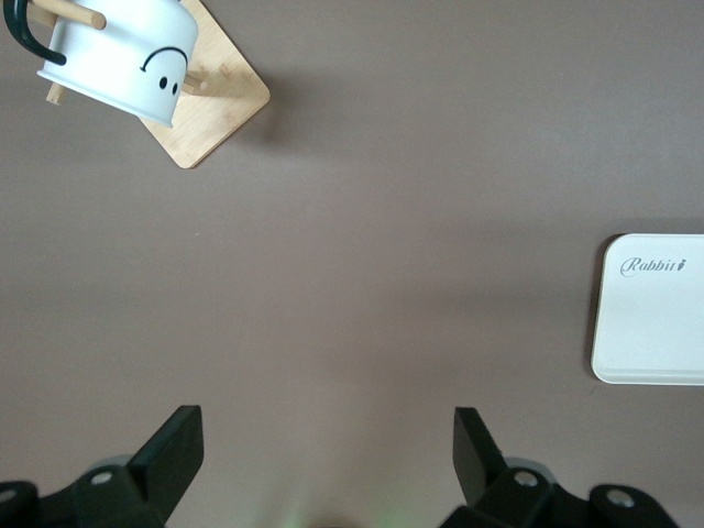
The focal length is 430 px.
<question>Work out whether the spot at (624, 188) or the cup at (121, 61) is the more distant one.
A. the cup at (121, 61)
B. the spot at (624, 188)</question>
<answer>B. the spot at (624, 188)</answer>
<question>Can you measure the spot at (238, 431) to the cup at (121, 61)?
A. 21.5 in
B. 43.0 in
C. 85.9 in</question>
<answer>A. 21.5 in</answer>
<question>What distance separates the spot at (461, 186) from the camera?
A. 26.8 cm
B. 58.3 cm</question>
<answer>B. 58.3 cm</answer>
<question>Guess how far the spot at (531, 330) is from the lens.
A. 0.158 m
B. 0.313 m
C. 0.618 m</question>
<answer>C. 0.618 m</answer>
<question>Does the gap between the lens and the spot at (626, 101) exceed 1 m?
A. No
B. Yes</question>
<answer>A. No</answer>
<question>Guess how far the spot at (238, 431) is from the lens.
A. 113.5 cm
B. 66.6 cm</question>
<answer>B. 66.6 cm</answer>
